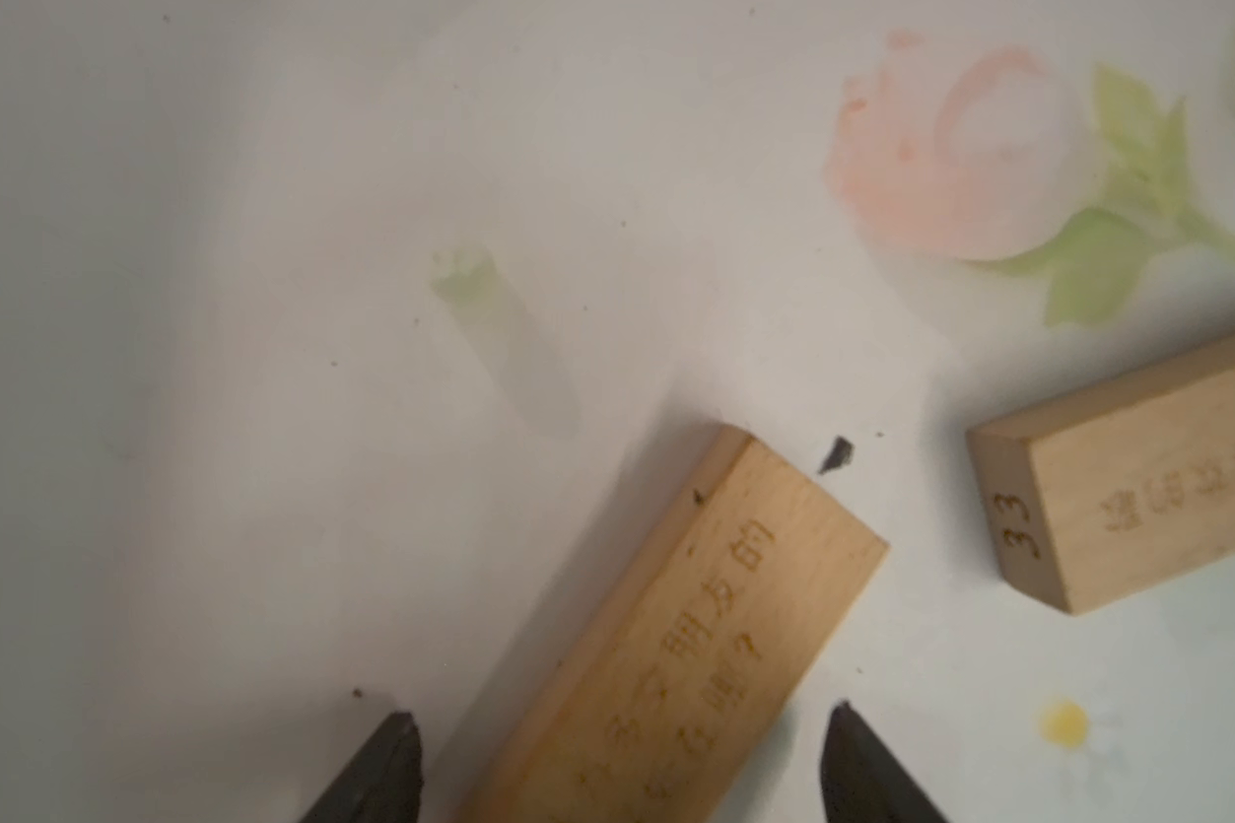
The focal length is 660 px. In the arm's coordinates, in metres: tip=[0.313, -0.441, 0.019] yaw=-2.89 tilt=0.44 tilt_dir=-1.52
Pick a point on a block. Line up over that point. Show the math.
Block: at (606, 780)
Where the gripper would land: (629, 752)
Gap right in the picture ≈ -0.003 m
Gap up in the picture ≈ 0.001 m
Picture right, in the arm's axes = (cos(yaw), sin(yaw)) = (cos(-2.89), sin(-2.89)) = (-0.969, -0.249)
Picture up, in the arm's axes = (-sin(yaw), cos(yaw)) = (0.249, -0.969)
Move = gap right × picture right + gap up × picture up = -0.003 × (-0.969, -0.249) + 0.001 × (0.249, -0.969) = (0.003, 0.000) m
New position = tip + move = (0.313, -0.441) + (0.003, 0.000) = (0.316, -0.441) m
Length of the move = √(0.003² + 0.000²) = 0.003 m
Lined up to begin with (within 0.02 m)? 0.003 < 0.02, so yes
